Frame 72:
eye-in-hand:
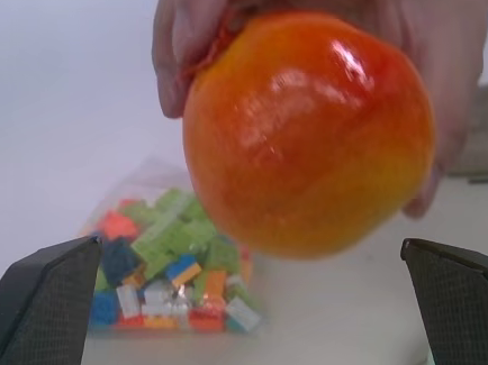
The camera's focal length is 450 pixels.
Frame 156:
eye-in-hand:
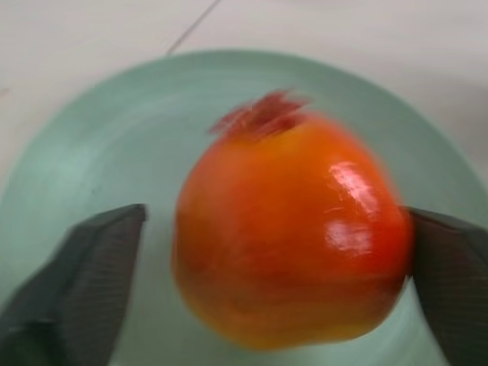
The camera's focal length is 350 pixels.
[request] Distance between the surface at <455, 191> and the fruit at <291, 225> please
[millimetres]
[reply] ~126 mm
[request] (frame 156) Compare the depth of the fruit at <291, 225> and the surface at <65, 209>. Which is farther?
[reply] the surface at <65, 209>
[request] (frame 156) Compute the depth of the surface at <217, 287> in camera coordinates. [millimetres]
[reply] ~83 mm
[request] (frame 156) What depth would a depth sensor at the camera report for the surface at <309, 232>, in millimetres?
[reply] ~78 mm
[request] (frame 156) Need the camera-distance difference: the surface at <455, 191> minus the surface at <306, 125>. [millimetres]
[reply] ~78 mm
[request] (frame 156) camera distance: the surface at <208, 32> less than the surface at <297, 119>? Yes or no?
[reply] no
